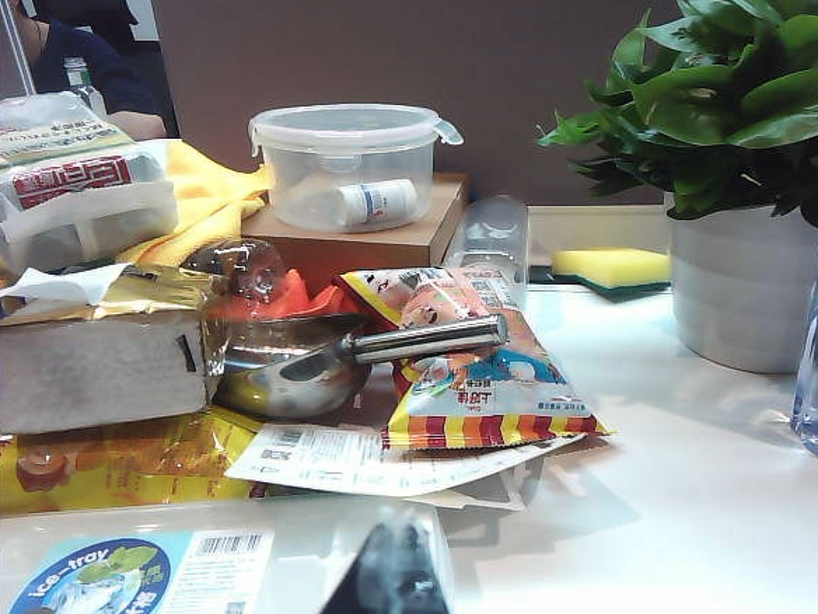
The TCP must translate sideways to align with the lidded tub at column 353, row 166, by 3 inches left.
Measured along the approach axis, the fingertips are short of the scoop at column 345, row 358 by 10 inches.
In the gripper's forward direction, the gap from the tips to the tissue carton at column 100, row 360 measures 7 inches.
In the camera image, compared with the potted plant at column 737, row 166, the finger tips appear lower.
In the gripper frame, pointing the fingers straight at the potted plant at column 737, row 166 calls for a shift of 6 inches right and 2 inches down.
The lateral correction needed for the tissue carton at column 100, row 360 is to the left.
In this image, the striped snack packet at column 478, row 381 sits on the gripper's right.
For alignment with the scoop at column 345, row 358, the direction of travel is left.
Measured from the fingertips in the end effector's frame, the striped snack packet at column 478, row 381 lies 1 inch right, 6 inches down and 9 inches forward.
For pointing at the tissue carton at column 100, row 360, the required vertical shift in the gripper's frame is down.
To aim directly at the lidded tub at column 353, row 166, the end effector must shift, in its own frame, down.
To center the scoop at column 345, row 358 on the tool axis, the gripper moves 2 inches left and 6 inches down.
